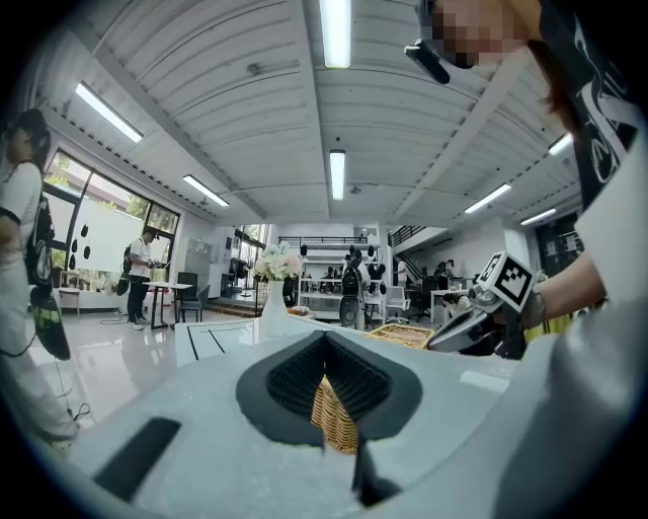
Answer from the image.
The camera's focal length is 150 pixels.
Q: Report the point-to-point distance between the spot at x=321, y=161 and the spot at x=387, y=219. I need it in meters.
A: 2.83
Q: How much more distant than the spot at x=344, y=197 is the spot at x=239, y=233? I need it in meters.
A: 1.22
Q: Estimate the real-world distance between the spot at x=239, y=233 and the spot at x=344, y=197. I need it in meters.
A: 3.60
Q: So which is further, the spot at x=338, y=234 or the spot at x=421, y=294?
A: spot at x=338, y=234
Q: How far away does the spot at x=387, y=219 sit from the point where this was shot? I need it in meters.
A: 4.19
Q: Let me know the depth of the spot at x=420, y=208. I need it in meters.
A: 3.69
